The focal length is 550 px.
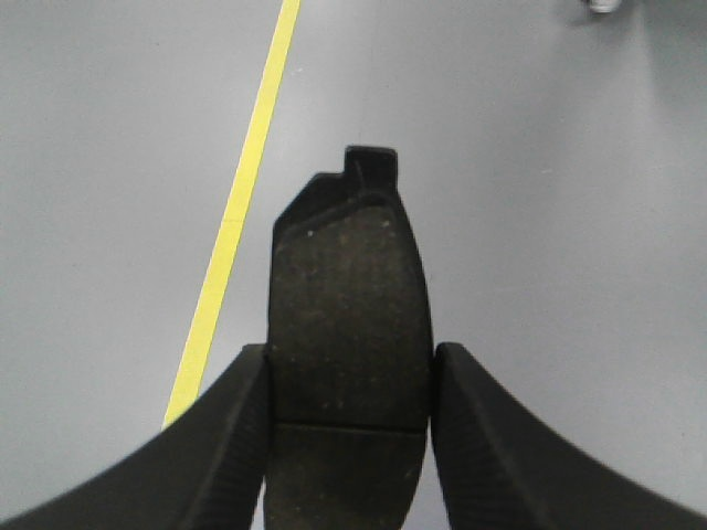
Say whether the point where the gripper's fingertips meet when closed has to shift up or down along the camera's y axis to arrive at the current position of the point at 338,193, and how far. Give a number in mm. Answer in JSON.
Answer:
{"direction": "up", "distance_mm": 42}

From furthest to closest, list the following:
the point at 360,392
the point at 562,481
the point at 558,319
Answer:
the point at 558,319
the point at 360,392
the point at 562,481

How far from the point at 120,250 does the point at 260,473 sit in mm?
1286

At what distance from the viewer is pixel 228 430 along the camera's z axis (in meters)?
0.082

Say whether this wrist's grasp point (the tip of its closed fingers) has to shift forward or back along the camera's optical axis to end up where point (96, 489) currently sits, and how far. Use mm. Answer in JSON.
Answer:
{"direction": "back", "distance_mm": 54}

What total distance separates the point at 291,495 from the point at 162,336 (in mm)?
1133

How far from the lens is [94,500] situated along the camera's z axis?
0.207 ft

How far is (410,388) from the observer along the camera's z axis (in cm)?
11.6

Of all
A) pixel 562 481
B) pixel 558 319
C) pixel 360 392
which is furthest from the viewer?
pixel 558 319

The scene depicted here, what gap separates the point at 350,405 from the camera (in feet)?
0.380

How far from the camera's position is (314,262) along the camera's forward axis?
4.62 inches

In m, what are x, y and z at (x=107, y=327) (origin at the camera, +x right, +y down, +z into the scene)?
(-0.534, 0.173, 1.188)

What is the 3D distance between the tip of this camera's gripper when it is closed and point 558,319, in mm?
1150

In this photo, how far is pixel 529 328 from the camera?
1168mm

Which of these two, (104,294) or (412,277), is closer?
(412,277)

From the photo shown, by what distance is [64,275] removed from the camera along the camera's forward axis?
1252 millimetres

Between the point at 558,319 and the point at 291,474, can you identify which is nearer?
the point at 291,474

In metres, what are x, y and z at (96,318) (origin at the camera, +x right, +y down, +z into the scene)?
(-0.562, 0.155, 1.198)

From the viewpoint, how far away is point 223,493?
0.254 feet

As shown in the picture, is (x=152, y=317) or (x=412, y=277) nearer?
(x=412, y=277)

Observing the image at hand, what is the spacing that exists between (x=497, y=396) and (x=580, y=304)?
119.6 centimetres

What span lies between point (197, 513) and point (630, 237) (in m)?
1.367

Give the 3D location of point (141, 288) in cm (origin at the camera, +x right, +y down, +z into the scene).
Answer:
(-47.9, 9.3, 123.5)

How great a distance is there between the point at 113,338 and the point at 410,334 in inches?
47.17

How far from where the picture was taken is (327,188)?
12.0 centimetres

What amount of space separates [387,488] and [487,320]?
43.16 inches

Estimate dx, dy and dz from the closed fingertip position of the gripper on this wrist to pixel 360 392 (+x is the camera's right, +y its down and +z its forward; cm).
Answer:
(0.1, 0.1, -0.4)
